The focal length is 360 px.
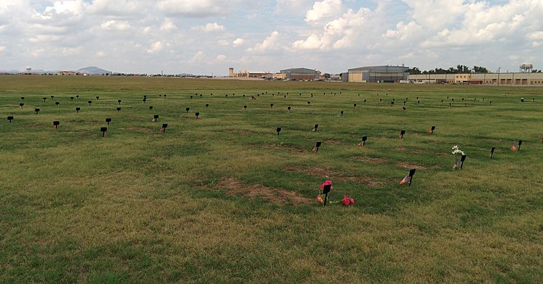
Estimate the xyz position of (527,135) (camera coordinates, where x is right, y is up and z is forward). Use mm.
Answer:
(13602, 325, 19141)

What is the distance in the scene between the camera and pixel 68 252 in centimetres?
616

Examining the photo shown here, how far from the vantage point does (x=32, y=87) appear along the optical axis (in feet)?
212

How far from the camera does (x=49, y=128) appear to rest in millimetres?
19438

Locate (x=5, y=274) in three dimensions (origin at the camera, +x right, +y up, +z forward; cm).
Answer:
(-404, -201, 547)

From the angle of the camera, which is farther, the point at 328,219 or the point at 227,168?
the point at 227,168

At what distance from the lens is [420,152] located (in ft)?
47.8

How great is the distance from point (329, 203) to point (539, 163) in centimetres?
913

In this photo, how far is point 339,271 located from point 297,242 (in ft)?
3.64

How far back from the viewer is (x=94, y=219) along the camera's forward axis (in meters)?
7.51

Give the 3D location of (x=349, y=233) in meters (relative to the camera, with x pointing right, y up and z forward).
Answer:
(1.52, -1.79, 7.04)

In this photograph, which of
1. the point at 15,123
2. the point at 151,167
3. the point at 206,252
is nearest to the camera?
the point at 206,252

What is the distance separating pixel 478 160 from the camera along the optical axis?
13.2 metres

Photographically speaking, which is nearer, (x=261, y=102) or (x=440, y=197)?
(x=440, y=197)

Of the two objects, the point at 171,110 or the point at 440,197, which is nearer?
the point at 440,197

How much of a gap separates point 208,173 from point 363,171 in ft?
16.1

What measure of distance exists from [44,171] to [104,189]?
2.97 m

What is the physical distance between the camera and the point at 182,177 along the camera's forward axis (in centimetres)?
1067

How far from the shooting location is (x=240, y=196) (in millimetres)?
9164

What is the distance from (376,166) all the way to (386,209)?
4.03 metres

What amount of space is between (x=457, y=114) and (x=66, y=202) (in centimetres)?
2902

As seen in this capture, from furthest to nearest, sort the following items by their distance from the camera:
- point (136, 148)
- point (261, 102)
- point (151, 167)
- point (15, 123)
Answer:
point (261, 102) > point (15, 123) > point (136, 148) > point (151, 167)

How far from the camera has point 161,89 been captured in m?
67.0
